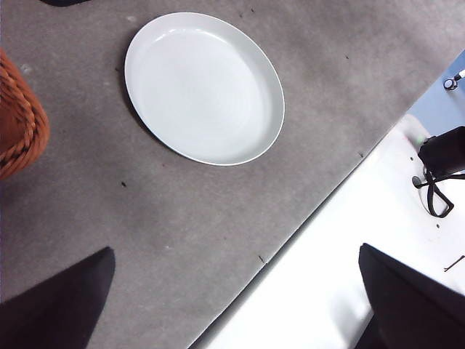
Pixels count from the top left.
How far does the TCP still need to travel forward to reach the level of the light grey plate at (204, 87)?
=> approximately 284mm
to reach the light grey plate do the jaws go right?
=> no
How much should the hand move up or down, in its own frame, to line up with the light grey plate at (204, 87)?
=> up: 32mm
